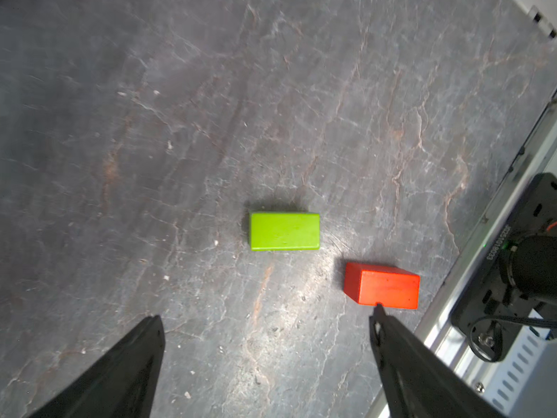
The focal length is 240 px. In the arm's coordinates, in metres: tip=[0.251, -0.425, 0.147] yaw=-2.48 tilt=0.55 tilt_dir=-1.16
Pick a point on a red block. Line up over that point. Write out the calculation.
Red block: at (374, 283)
Spot straight below the gripper: (244, 265)
Error right in the picture ≈ 0.114 m
Error up in the picture ≈ -0.014 m
Picture right, in the arm's axes = (cos(yaw), sin(yaw)) = (cos(-2.48), sin(-2.48)) = (-0.789, -0.614)
Picture up, in the arm's axes = (-sin(yaw), cos(yaw)) = (0.614, -0.789)
Move = error right × picture right + error up × picture up = 0.114 × (-0.789, -0.614) + (-0.014) × (0.614, -0.789) = (-0.099, -0.059) m
Target = tip + move = (0.251, -0.425) + (-0.099, -0.059) = (0.152, -0.484) m
Distance to move = √((-0.099)² + (-0.059)²) = 0.115 m
Already lined up (within 0.02 m)? 0.115 ≥ 0.02, so no
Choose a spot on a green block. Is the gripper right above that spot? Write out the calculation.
Green block: at (279, 231)
Spot straight below the gripper: (244, 265)
Error right in the picture ≈ 0.028 m
Error up in the picture ≈ 0.031 m
Picture right, in the arm's axes = (cos(yaw), sin(yaw)) = (cos(-2.48), sin(-2.48)) = (-0.789, -0.614)
Picture up, in the arm's axes = (-sin(yaw), cos(yaw)) = (0.614, -0.789)
Move = error right × picture right + error up × picture up = 0.028 × (-0.789, -0.614) + 0.031 × (0.614, -0.789) = (-0.003, -0.042) m
Target = tip + move = (0.251, -0.425) + (-0.003, -0.042) = (0.248, -0.467) m
Distance to move = √((-0.003)² + (-0.042)²) = 0.042 m
Lined up (within 0.02 m)? 0.042 ≥ 0.02, so no
